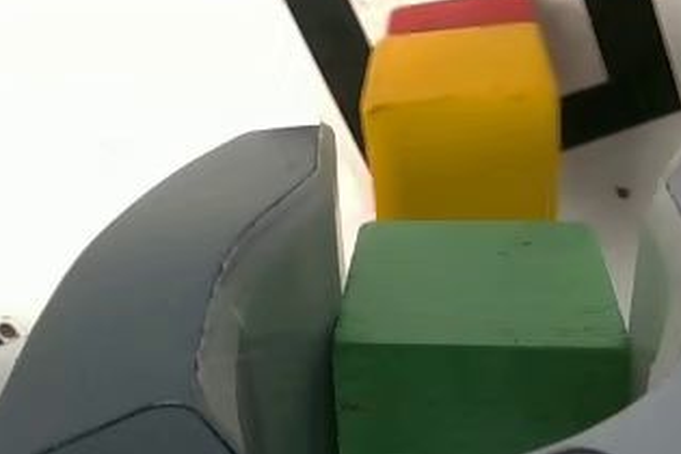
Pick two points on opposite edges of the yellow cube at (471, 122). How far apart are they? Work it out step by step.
True size: about 4.1 cm
Edge pixels: (364, 122), (558, 122)
Size in pixels = 558 - 364 = 194 px
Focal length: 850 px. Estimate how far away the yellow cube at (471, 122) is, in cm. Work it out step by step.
Depth = focal length * true size / size in pixels = 850 * 4.1 / 194 = 18.0 cm
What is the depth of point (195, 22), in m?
0.26
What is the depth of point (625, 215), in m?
0.28
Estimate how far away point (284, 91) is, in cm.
26.5
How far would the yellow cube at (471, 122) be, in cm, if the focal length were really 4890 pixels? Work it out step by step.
Depth = focal length * true size / size in pixels = 4890 * 4.1 / 194 = 103.3 cm
